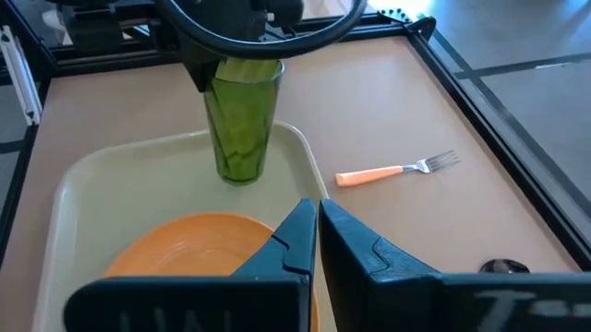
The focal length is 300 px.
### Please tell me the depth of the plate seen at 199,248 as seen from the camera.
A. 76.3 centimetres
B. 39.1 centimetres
B. 39.1 centimetres

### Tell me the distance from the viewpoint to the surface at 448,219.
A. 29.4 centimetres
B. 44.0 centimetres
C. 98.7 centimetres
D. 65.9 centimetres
B. 44.0 centimetres

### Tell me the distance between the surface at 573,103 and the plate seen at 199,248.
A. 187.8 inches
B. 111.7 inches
B. 111.7 inches

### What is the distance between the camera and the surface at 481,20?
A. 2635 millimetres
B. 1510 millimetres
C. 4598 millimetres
A. 2635 millimetres

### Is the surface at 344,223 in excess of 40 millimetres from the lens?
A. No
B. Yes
B. Yes

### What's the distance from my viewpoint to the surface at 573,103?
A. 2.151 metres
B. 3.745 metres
A. 2.151 metres

